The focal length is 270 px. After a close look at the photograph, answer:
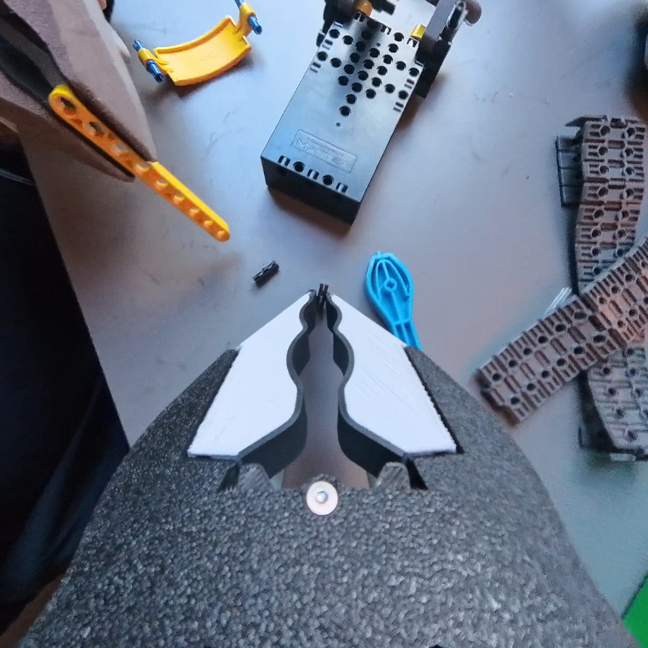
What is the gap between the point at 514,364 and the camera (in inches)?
6.07

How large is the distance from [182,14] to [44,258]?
17.9 centimetres

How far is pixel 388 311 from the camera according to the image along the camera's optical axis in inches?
5.98

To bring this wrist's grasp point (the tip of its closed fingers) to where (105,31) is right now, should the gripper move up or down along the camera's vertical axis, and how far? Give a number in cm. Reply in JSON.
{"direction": "up", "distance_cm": 8.1}

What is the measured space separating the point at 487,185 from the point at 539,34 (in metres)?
0.122

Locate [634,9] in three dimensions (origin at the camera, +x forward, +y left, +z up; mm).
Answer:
(197, -226, 229)

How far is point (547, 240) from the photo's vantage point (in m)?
0.172

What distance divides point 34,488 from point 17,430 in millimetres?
45

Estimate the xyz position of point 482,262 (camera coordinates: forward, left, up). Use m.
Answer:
(0.168, -0.098, 0.038)

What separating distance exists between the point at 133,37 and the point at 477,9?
0.663 ft

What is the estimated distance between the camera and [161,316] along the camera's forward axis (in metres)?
0.150

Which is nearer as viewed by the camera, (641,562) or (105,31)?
(105,31)

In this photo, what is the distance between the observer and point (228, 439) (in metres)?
0.066

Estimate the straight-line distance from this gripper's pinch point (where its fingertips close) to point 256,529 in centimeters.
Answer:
11.7

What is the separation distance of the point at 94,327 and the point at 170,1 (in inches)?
8.17

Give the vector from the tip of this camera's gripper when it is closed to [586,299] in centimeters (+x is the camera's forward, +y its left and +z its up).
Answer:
(0.0, -14.8, 0.0)

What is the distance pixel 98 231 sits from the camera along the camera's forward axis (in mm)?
152

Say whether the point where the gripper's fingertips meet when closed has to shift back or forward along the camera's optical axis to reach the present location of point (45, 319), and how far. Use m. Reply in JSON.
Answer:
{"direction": "forward", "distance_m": 0.019}

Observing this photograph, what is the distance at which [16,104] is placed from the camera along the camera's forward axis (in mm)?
86

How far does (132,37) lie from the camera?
166 millimetres

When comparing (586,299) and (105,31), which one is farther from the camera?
(586,299)

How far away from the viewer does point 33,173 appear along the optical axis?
0.152 metres

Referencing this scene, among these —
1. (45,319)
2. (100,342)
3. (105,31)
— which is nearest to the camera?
(105,31)

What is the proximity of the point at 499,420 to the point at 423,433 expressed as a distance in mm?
121

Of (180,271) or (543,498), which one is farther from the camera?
(180,271)

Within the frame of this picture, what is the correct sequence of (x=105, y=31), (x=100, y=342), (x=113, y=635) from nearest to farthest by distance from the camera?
(x=113, y=635) < (x=105, y=31) < (x=100, y=342)

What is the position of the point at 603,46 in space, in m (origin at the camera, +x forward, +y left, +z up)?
(0.192, -0.197, 0.196)
